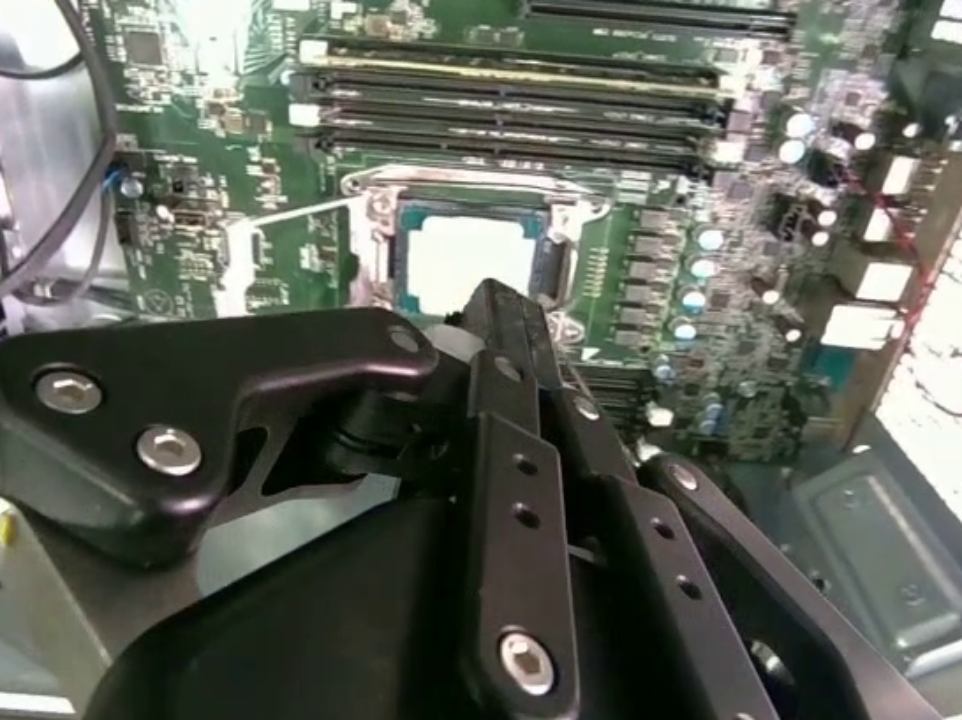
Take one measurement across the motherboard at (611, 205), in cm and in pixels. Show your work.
Real span: about 30.7 cm
Opposite edges: (116, 200), (927, 209)
Apparent span = sqrt((927 - 116)^2 + (209 - 200)^2) = 811 px
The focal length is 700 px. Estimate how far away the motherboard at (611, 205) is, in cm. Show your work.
Depth = focal length * real span / apparent span = 700 * 30.7 / 811 = 26.5 cm
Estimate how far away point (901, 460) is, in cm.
25.4
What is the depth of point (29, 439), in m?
0.069
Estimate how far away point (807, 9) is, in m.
0.233
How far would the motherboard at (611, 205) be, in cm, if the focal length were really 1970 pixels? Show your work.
Depth = focal length * real span / apparent span = 1970 * 30.7 / 811 = 74.6 cm
